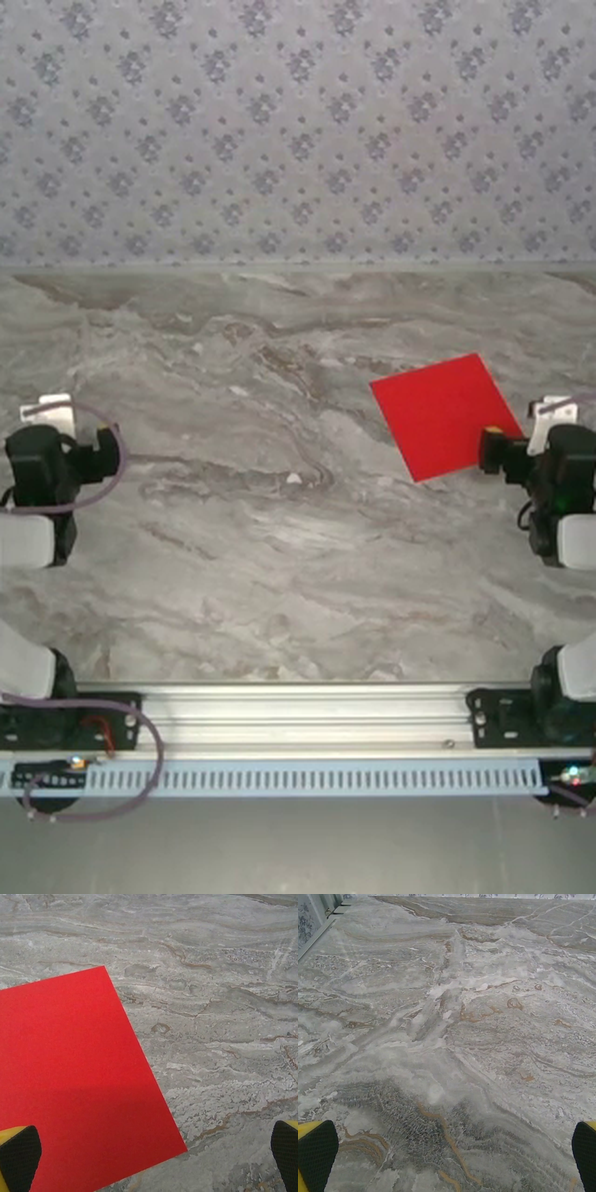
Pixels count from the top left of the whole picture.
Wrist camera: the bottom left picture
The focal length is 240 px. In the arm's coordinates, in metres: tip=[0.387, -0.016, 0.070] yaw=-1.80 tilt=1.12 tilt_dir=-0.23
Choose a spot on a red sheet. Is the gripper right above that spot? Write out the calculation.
Red sheet: pixel (53, 1080)
Spot straight below the gripper: (155, 1167)
Error right in the picture ≈ -0.070 m
Error up in the picture ≈ 0.055 m
Picture right, in the arm's axes = (cos(yaw), sin(yaw)) = (cos(-1.80), sin(-1.80)) = (-0.227, -0.974)
Picture up, in the arm's axes = (-sin(yaw), cos(yaw)) = (0.974, -0.227)
Move = error right × picture right + error up × picture up = -0.070 × (-0.227, -0.974) + 0.055 × (0.974, -0.227) = (0.069, 0.056) m
Goal = tip + move = (0.387, -0.016) + (0.069, 0.056) = (0.456, 0.040) m
Length of the move = √(0.069² + 0.056²) = 0.089 m
Lined up (within 0.02 m)? 0.089 ≥ 0.02, so no
